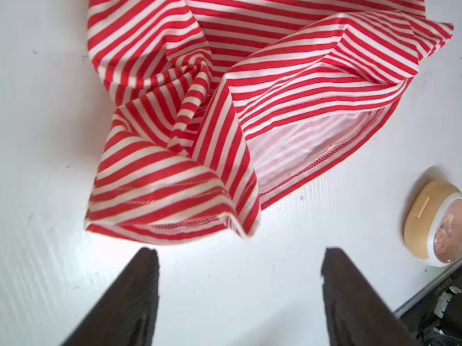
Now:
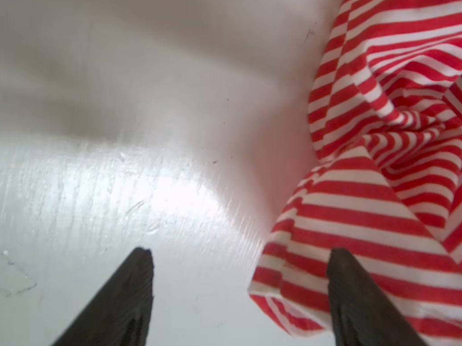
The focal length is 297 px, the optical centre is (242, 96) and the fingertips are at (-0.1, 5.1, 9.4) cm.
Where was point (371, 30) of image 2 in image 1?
[90, 44]
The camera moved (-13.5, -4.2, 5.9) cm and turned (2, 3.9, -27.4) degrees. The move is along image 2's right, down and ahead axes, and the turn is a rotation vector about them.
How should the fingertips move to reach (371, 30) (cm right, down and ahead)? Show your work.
In image 1: (90, 44)
Lens distortion: small
With the camera's turn undone = (90, 44) rotated by (-2, -3.9, 27.4) degrees = (106, -18)
Parallax in x = 106 - 371 = -265 px
Pixels from centre = 106 - 242 = -136 px
Depth = (focal length · move right - pixels from centre · move ahead) / parallax = (297 · (-13.5) - (-136) · 5.9) / (-265) = (-4009.5 - (-802.4)) / (-265) = -3207.1 / (-265) = 12.1 cm
Right of the camera ≈ 5.3 cm
Down from the camera ≈ -2.5 cm
From the fingertips = (right, down, depth) - fingertips = (5.3, -2.5, 12.1) - (-0.1, 5.1, 9.4) = (5.4, -7.6, 2.7) cm
Between the fingers? no
